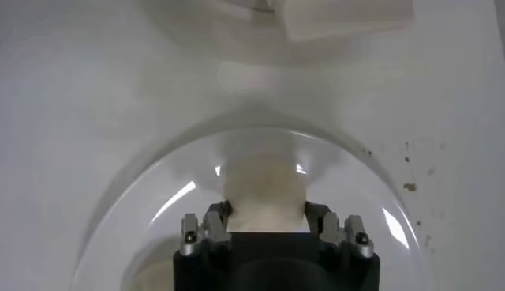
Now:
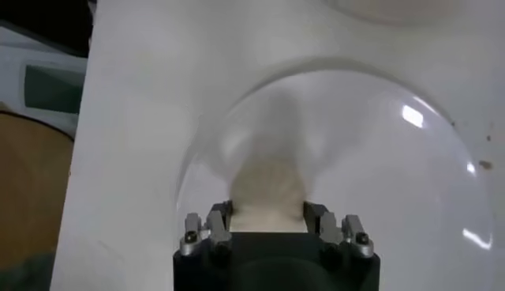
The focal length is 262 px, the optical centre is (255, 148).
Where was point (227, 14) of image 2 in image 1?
[105, 85]
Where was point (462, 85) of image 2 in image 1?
[370, 112]
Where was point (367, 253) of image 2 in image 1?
on the gripper
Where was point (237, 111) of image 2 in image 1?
[127, 196]
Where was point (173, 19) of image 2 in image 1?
[42, 102]
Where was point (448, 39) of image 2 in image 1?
[346, 69]
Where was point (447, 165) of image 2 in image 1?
[370, 200]
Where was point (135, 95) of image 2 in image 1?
[7, 198]
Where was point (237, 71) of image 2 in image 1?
[127, 146]
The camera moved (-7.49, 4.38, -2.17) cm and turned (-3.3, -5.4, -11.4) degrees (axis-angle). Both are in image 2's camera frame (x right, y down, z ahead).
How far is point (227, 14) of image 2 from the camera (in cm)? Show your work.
Match in image 1: (105, 85)
Lens distortion: small
Corrected for the turn = (105, 85) rotated by (3.3, 5.4, 11.4) degrees = (150, 47)
Parallax in x = 150 - 227 = -77 px
Pixels from centre = 150 - 255 = -105 px
Depth = (focal length · move right - pixels from centre · move ahead) / parallax = (262 · (-7.49) - (-105) · (-2.17)) / (-77) = (-1962.38 - 227.85) / (-77) = -2190.23 / (-77) = 28.4 cm
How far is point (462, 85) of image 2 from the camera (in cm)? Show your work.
Match in image 1: (370, 112)
Lens distortion: small
Corrected for the turn = (370, 112) rotated by (3.3, 5.4, 11.4) degrees = (408, 122)
Parallax in x = 408 - 462 = -54 px
Pixels from centre = 408 - 255 = 153 px
Depth = (focal length · move right - pixels from centre · move ahead) / parallax = (262 · (-7.49) - 153 · (-2.17)) / (-54) = (-1962.38 - (-332.01)) / (-54) = -1630.37 / (-54) = 30.2 cm
